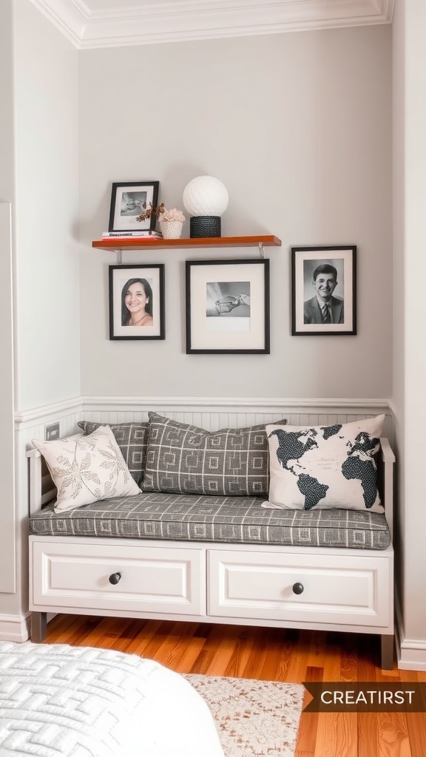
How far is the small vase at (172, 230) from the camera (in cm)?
342.2
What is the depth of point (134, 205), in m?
3.607
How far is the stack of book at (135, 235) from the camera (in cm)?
343.2
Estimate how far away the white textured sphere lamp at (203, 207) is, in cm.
338.1
